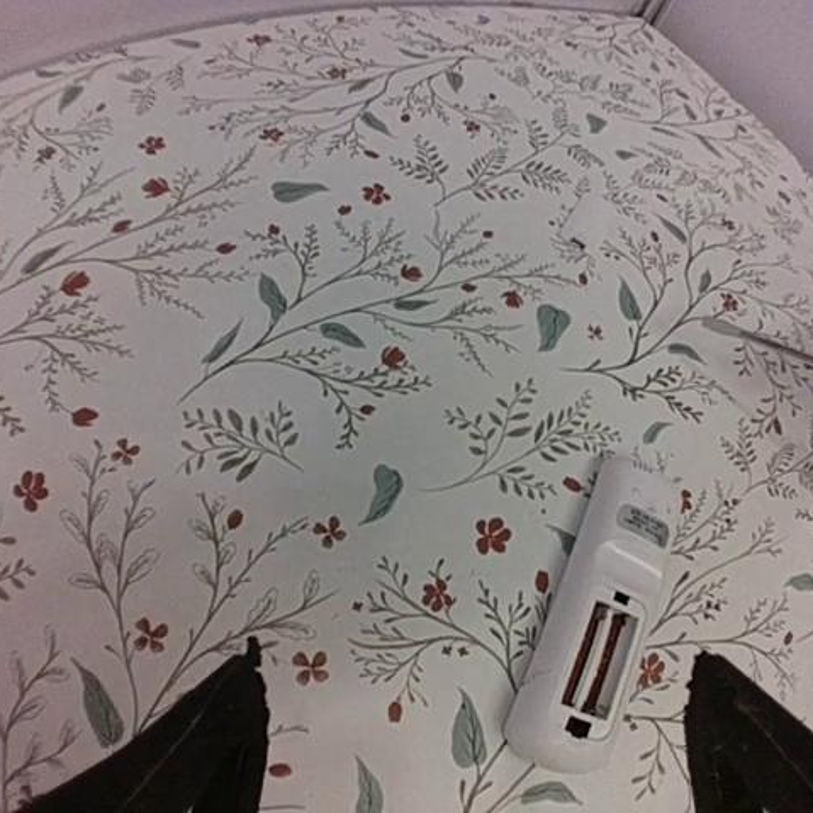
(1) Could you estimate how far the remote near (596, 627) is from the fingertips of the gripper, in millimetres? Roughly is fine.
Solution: 137 mm
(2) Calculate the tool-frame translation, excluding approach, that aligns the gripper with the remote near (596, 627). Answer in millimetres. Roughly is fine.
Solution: right by 48 mm; down by 88 mm
